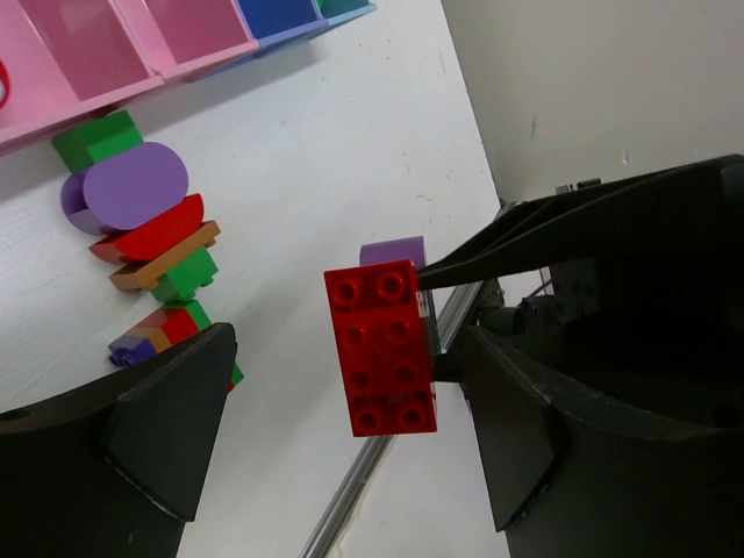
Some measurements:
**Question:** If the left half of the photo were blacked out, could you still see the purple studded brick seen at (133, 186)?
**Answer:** no

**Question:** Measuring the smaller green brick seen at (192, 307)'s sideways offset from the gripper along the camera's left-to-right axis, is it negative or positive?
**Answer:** negative

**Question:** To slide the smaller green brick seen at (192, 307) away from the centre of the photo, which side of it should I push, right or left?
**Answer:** right

